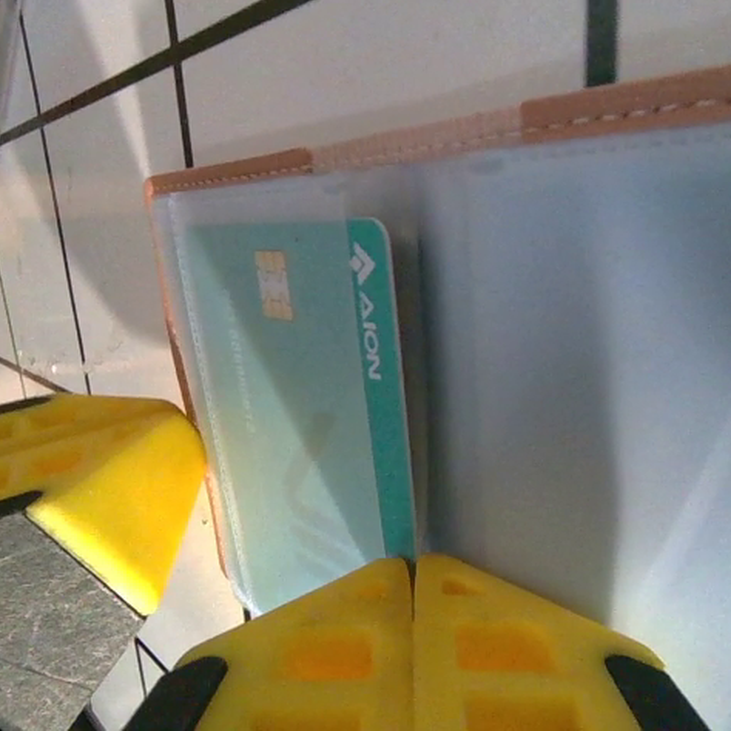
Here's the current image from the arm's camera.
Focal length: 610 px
hand lined up w/ the teal credit card to within 20 mm? Return a boolean.
false
how much further forward from the jaw tips to the teal credit card
No need to be exact. Answer in a sentence.
Looking down the gripper's axis, the fingertips are behind the teal credit card by 29 mm.
